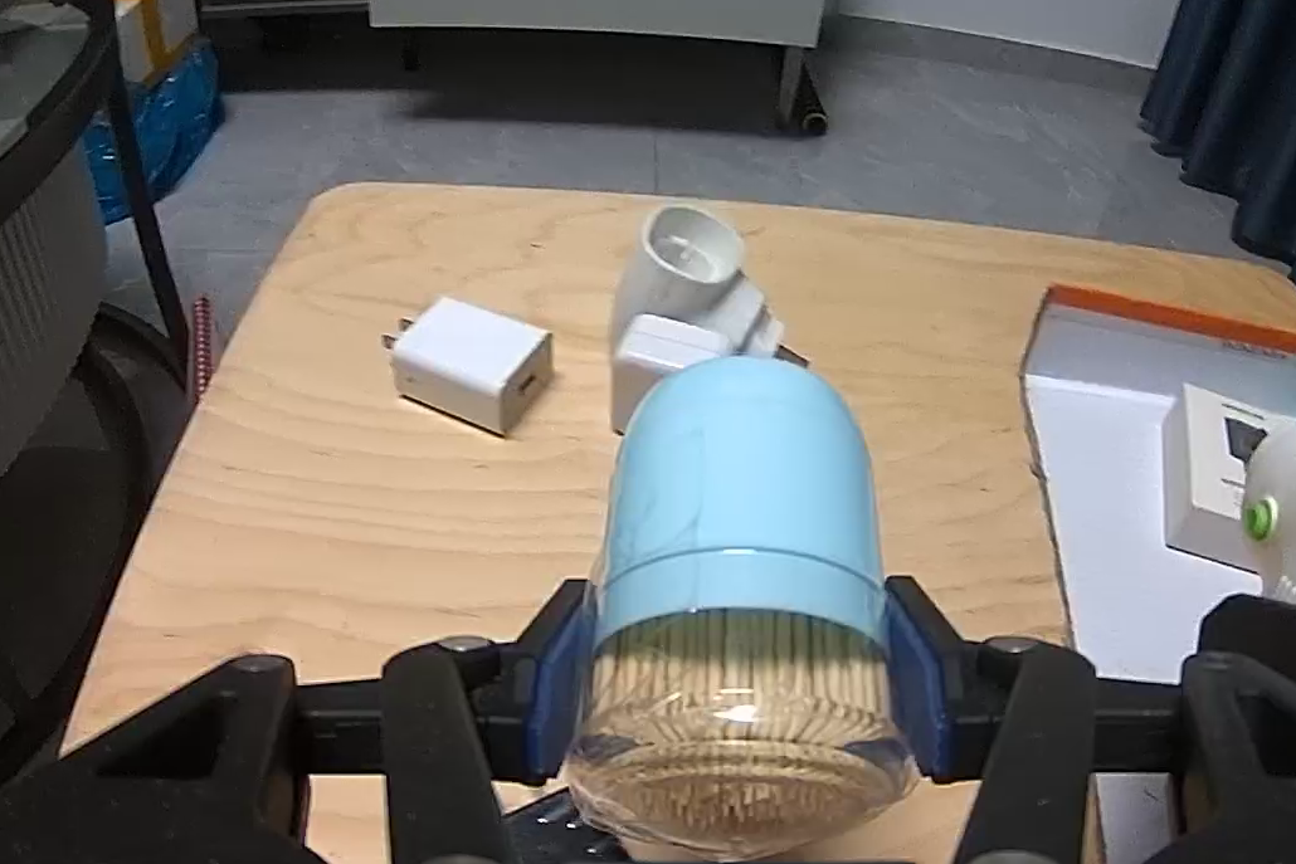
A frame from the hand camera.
- In the horizontal range covered by the chargers and the blue-capped toothpick jar, is the chargers at the right or left end?
- Left
- With y measured upward from the image's bottom edge, is the y of the blue-capped toothpick jar less than the y of the chargers?
- Yes
- To check whether a tray fits between them, you run a ruler from the chargers toward the blue-capped toothpick jar. Which way in the picture does it point, right or left?
- Right
- A helper must lay a rope straight from the camera to one object. Which requires the longest rope, the chargers or the blue-capped toothpick jar?
- The chargers
- After mirroring the image left-to-right, which would appear higher, the chargers or the blue-capped toothpick jar?
- The chargers
